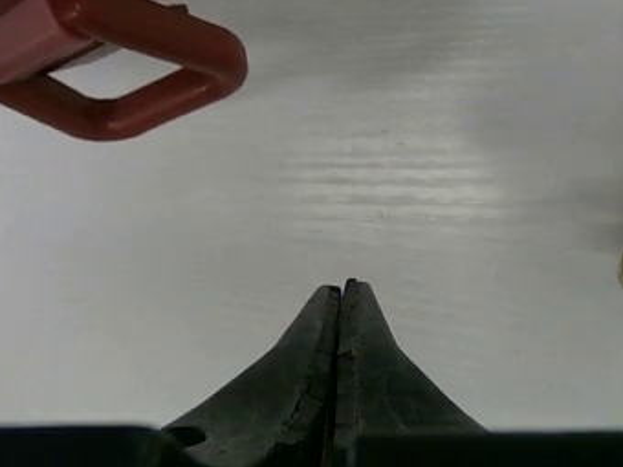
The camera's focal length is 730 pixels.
The point at (270, 86) from the point at (389, 277), distance in millimetres? Answer: about 67 millimeters
Need depth of the point at (154, 116) from the camera. Use millimetres. Answer: about 134 millimeters
Is the point at (537, 10) nearer the camera than the point at (389, 277) is? Yes or no? Answer: yes
Tell me the distance from the camera to the point at (32, 317). Use millimetres. Answer: about 288 millimeters
What's the distance from my viewpoint to the point at (594, 193) in millimetres? Answer: about 185 millimeters
What's the z-distance of the point at (270, 86) from the camera in millimetres? Answer: about 211 millimeters
